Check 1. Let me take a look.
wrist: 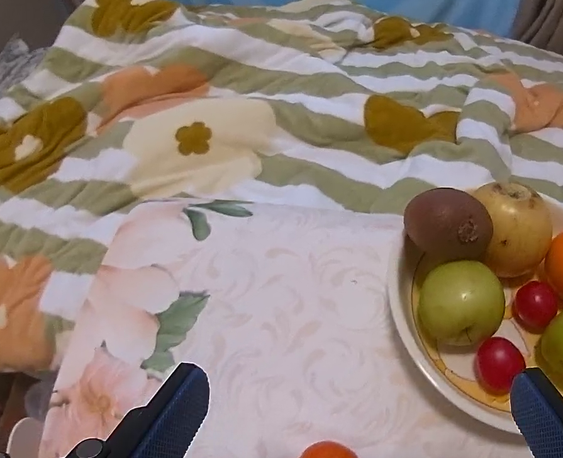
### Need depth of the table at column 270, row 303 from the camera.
Approximately 10.6 inches.

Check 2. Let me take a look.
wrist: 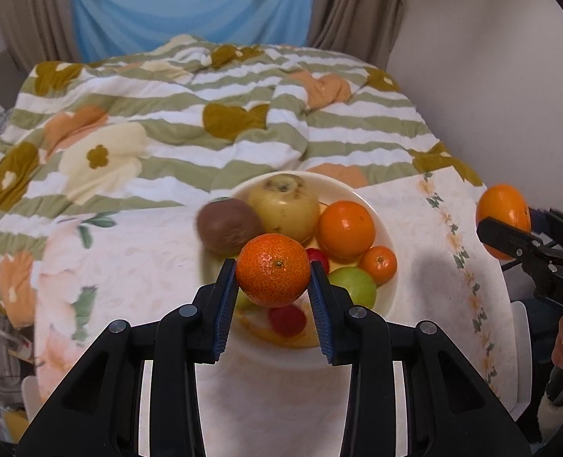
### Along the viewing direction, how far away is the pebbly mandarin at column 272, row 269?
Approximately 4.1 inches.

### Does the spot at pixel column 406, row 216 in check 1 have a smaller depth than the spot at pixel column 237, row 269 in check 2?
No.

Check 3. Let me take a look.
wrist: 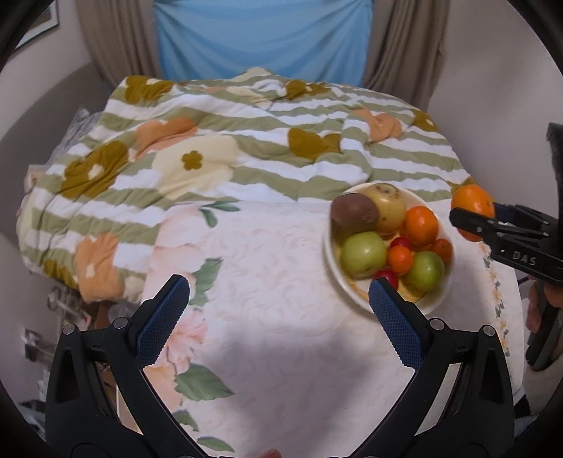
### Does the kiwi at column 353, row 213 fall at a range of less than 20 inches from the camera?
Yes.

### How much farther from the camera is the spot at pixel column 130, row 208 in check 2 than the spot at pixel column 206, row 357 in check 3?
9.7 inches.

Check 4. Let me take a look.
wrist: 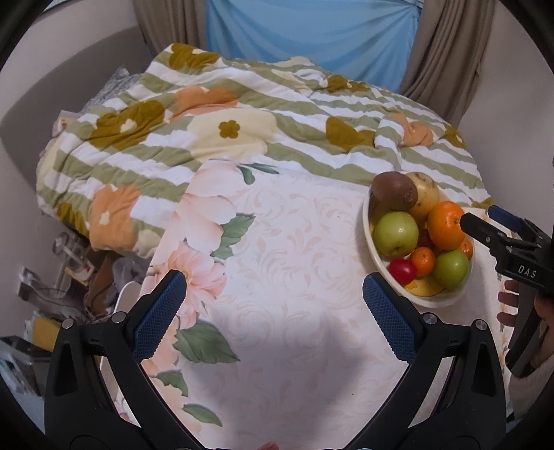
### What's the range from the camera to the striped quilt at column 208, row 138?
Approximately 23.3 inches.

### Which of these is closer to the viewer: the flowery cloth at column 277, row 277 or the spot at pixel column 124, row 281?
The flowery cloth at column 277, row 277.

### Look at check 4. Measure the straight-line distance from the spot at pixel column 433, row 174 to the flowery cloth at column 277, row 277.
Approximately 27.9 inches.

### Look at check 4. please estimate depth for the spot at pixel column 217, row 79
Approximately 26.2 inches.

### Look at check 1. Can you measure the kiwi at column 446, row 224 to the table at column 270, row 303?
Approximately 5.2 inches.

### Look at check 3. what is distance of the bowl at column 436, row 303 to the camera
Approximately 7.7 inches.

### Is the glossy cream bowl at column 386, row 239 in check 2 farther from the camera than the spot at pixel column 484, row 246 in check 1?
Yes.

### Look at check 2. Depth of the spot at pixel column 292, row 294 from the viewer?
Approximately 4.2 inches.

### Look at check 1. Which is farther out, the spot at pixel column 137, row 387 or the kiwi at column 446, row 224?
The spot at pixel column 137, row 387.

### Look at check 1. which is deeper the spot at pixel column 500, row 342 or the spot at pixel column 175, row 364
The spot at pixel column 175, row 364.

